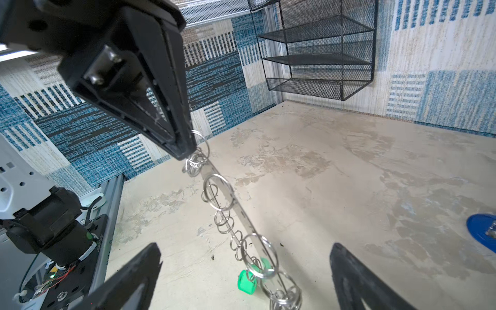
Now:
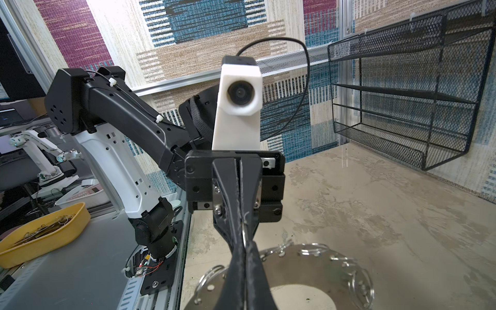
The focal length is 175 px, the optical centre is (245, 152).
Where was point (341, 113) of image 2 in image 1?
[273, 72]
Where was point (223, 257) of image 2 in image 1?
[158, 235]
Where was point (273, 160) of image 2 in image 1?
moved
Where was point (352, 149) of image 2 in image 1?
[288, 105]
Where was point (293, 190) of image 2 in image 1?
[234, 151]
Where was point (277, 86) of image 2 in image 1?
[203, 45]
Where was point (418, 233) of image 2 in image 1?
[344, 156]
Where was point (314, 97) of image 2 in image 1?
[245, 56]
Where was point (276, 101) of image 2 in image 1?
[205, 63]
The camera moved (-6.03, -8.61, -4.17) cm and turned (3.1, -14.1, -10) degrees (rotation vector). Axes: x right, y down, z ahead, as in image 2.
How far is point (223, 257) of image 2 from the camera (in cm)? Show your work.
Match in image 1: (158, 235)
Lens distortion: small, but non-square pixels can throw off triangulation
Depth by eye ≈ 42.3 cm
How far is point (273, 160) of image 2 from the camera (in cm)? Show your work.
Match in image 1: it moved, so can't triangulate
Depth by eye ≈ 18.6 cm
